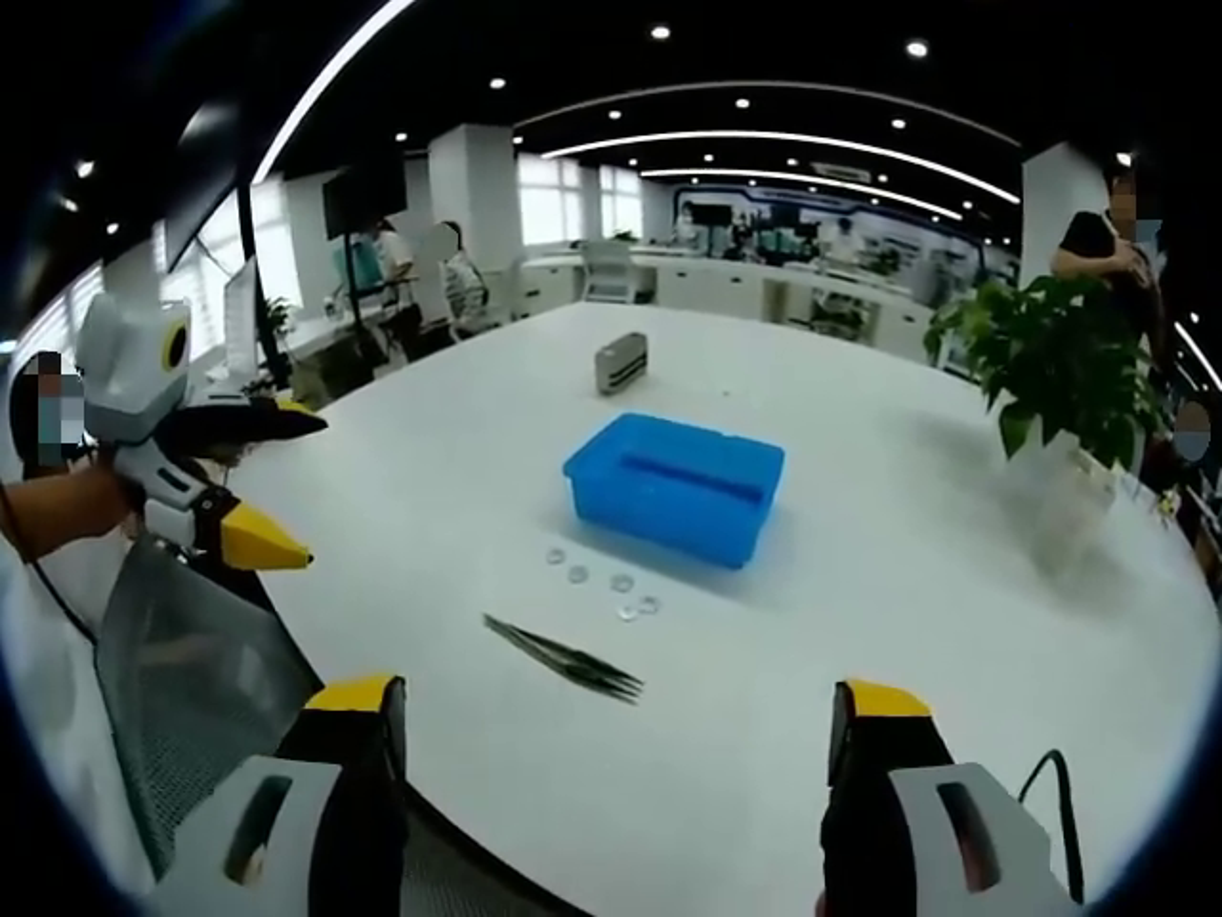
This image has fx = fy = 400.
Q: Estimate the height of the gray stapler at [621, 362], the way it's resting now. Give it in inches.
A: about 2.6 inches
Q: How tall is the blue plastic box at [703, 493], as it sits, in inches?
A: about 2.0 inches
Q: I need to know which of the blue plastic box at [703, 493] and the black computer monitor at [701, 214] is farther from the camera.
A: the black computer monitor
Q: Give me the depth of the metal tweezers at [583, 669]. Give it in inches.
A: about 9.3 inches
